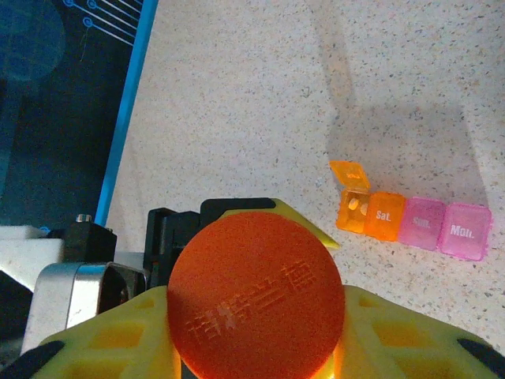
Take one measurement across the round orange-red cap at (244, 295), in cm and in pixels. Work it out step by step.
Physical size ≈ 4.5 cm
Opposite edges: (167, 295), (343, 295)
Size in pixels = 343 - 167 = 176 px
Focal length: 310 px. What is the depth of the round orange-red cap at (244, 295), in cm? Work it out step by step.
Distance = focal length × physical size / size in pixels = 310 × 4.5 / 176 = 7.9 cm
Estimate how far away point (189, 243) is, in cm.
8.4
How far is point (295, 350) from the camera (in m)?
0.074
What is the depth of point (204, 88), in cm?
48.0
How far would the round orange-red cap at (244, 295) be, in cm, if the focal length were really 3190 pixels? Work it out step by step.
Distance = focal length × physical size / size in pixels = 3190 × 4.5 / 176 = 81.6 cm
